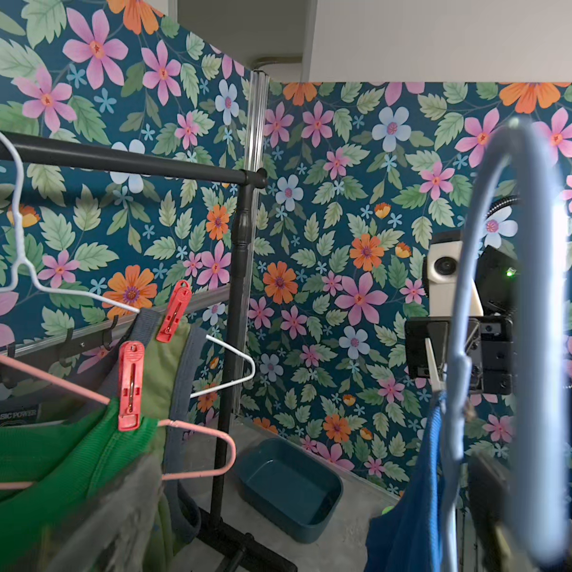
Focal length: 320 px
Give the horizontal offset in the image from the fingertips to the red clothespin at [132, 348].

13.4 cm left

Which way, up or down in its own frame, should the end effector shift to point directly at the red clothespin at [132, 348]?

down

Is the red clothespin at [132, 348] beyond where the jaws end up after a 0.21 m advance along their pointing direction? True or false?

false

